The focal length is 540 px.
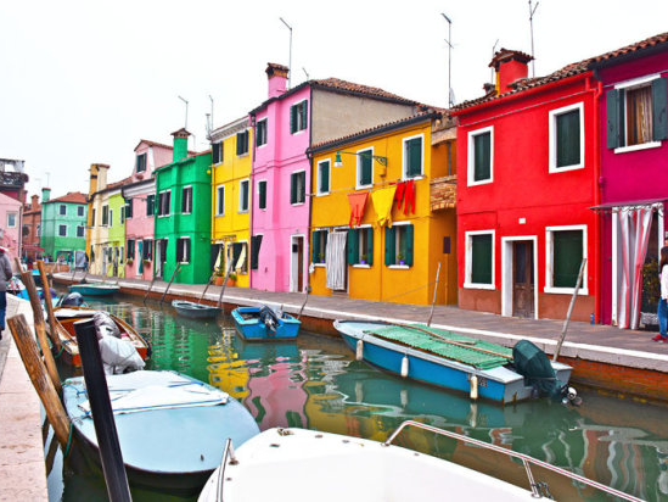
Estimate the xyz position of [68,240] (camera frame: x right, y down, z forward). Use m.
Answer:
(-28.21, -1.10, 58.70)

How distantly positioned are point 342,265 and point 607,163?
10.0 metres

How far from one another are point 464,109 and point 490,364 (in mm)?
8969

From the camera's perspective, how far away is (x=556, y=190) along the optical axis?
12736 mm

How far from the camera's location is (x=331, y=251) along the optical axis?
20059mm

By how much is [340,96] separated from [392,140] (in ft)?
18.4

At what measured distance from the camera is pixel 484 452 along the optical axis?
242 inches

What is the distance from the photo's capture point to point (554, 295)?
12.5m

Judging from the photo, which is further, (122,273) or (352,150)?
(122,273)

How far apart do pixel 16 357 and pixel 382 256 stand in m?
12.1

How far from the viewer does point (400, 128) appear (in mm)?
17427

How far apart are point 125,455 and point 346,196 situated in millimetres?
15730

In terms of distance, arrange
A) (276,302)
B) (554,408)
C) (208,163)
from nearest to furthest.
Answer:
(554,408) < (276,302) < (208,163)

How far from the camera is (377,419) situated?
742 cm

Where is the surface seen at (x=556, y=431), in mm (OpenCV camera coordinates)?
(2831, 2297, 6823)

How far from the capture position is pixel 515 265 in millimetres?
13934

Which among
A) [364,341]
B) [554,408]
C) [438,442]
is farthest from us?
[364,341]

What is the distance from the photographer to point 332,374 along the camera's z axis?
10.2 metres

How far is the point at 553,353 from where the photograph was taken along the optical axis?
8.78m

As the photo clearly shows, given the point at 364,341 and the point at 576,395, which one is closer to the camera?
the point at 576,395

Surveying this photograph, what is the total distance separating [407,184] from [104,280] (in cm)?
2159

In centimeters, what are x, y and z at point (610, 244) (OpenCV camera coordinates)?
(594, -14, 1151)

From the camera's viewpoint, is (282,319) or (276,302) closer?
(282,319)
